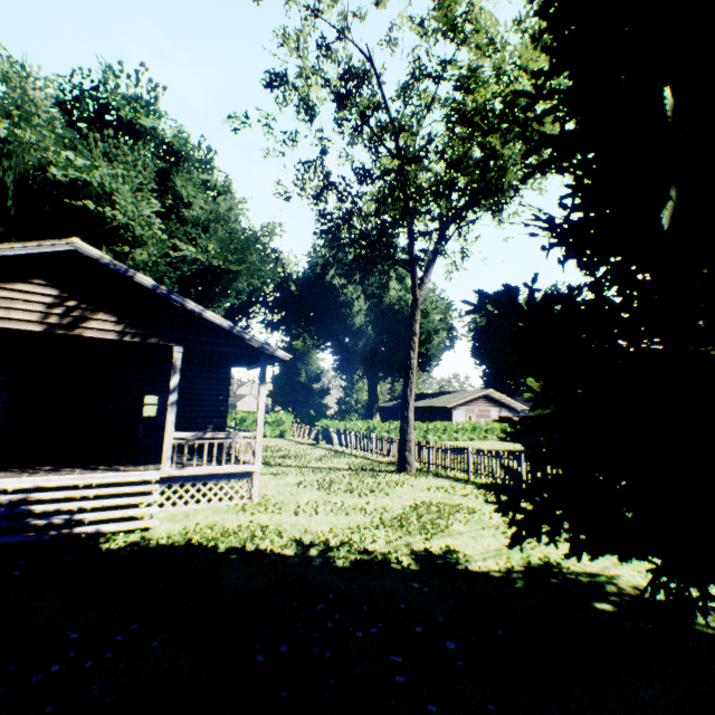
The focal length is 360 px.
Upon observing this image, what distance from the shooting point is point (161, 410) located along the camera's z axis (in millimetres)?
22812

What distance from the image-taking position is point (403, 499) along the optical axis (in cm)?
1170

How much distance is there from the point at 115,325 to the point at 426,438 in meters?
29.0

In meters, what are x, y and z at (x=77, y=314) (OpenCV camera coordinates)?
(-7.03, -1.08, 8.98)

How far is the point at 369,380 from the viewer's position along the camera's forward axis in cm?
4906

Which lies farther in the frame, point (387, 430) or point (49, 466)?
point (387, 430)

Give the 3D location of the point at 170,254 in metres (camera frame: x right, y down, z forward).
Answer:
(-15.06, -8.32, 28.77)

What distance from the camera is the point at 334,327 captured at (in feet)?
138

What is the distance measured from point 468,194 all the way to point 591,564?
17.5 meters

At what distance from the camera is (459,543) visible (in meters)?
7.97

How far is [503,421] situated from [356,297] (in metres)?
36.3

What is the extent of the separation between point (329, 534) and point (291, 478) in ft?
21.9

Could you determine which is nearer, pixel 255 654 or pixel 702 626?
pixel 255 654

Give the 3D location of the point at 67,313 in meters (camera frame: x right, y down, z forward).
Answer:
(-7.20, -1.10, 8.88)

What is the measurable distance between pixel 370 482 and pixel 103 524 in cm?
904

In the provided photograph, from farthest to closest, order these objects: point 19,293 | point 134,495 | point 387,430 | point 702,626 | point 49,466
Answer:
point 387,430, point 134,495, point 49,466, point 19,293, point 702,626

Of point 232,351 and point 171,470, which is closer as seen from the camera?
point 171,470

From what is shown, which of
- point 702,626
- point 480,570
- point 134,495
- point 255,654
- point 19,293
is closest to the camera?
point 255,654

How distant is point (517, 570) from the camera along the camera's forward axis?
6695mm

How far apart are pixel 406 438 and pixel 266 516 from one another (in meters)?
8.67

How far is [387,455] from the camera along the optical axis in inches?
820

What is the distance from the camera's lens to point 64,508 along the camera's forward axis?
305 inches

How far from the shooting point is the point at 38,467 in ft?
32.7
